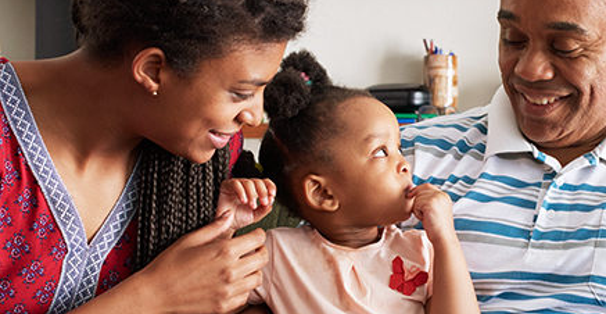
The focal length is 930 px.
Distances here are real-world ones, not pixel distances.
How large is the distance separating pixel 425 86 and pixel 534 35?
73.6 inches

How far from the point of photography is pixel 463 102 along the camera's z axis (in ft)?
12.2

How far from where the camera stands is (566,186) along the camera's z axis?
159 centimetres

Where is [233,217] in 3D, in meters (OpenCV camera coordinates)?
(-0.11, 0.10, 1.47)

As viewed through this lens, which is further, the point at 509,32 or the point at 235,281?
the point at 509,32

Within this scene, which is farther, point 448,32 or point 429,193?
point 448,32

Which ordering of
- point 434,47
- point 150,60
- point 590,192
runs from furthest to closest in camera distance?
point 434,47, point 590,192, point 150,60

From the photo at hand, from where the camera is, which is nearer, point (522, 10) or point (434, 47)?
point (522, 10)

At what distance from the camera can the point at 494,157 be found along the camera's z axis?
1.66 metres

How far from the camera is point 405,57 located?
12.1ft

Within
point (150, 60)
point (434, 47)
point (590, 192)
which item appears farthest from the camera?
point (434, 47)

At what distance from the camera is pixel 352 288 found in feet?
4.85

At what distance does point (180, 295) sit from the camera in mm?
1297

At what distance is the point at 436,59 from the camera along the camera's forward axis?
11.5ft

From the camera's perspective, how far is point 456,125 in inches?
70.4

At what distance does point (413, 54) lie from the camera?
3701 millimetres

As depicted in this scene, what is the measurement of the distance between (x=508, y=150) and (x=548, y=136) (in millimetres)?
79

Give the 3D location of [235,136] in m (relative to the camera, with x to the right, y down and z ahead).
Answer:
(-0.11, -0.03, 1.56)

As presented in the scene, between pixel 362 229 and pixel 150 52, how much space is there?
0.50 metres

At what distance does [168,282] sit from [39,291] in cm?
18

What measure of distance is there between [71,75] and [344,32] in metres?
2.47

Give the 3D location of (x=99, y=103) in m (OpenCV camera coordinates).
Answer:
(-0.28, -0.07, 1.33)

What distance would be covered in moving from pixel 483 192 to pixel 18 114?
781 mm
